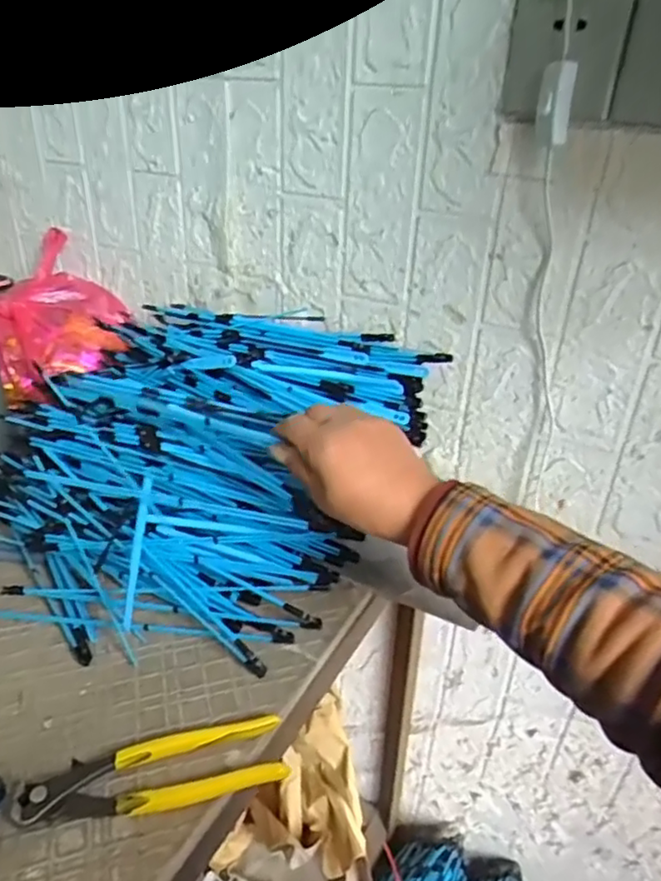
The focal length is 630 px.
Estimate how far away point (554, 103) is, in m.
0.479
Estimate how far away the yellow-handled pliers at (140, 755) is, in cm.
41.0
